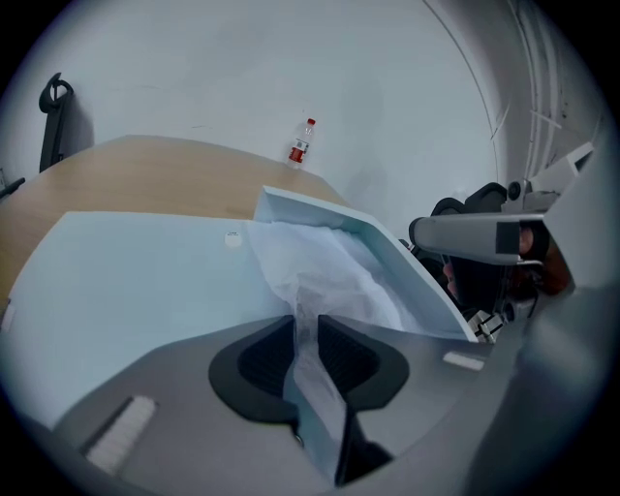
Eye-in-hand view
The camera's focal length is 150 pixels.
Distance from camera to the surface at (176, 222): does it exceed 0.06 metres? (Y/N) Y.
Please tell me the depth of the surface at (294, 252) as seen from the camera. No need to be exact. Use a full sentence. The surface at (294, 252) has a depth from the camera of 0.18 metres.
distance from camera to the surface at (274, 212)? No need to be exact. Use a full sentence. From the lens, the surface at (274, 212) is about 0.20 metres away.
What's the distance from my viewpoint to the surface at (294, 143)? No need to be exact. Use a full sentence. The range from the camera to the surface at (294, 143) is 0.59 metres.
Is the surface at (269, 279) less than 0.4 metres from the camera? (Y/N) Y.
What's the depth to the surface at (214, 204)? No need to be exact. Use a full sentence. Seen from the camera, the surface at (214, 204) lies at a depth of 0.20 metres.
